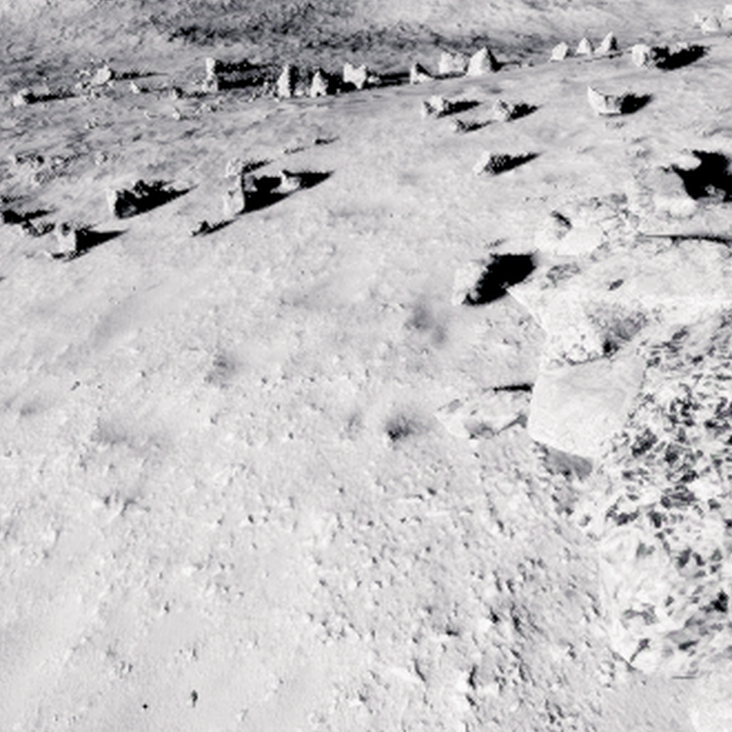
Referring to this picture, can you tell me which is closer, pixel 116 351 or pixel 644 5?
pixel 116 351

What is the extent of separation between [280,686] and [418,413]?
1979 mm

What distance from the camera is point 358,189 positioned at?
9.88 m

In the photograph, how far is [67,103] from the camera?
42.2 metres

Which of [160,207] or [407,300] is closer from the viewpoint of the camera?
[407,300]

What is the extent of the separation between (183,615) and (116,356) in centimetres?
388

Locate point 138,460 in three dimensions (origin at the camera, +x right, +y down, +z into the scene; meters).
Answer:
(-1.81, 0.72, 6.18)

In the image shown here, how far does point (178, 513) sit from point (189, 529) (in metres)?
0.23

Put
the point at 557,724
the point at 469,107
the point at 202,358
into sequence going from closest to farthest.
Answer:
the point at 557,724, the point at 202,358, the point at 469,107

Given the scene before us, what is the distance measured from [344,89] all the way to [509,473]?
26291mm

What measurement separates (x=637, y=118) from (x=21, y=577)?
804 cm

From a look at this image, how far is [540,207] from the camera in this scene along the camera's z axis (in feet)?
24.2

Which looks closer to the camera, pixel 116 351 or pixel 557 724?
pixel 557 724

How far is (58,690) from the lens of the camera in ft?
15.3

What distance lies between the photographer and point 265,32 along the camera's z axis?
229ft

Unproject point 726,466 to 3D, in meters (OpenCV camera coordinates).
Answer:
(1.81, 0.49, 3.45)

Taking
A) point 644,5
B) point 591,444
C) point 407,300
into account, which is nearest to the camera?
point 591,444

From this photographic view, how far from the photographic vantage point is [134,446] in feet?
20.8

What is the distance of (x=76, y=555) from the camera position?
5544 mm

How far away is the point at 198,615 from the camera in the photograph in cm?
467

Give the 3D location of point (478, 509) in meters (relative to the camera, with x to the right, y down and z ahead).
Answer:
(0.70, 0.84, 4.41)

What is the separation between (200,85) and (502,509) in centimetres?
4467

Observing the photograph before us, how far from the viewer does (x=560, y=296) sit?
5018 millimetres
